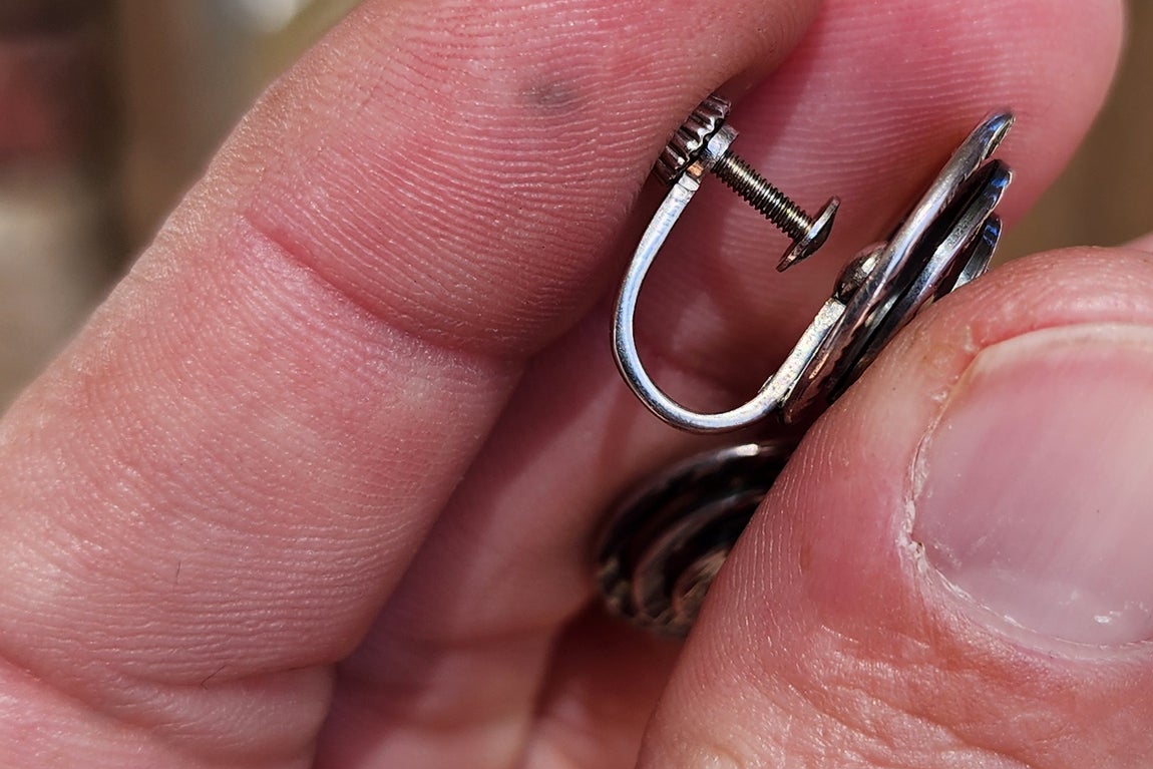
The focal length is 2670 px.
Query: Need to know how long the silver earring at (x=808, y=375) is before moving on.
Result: 2.7 centimetres
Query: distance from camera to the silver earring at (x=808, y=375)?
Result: 11.5 centimetres
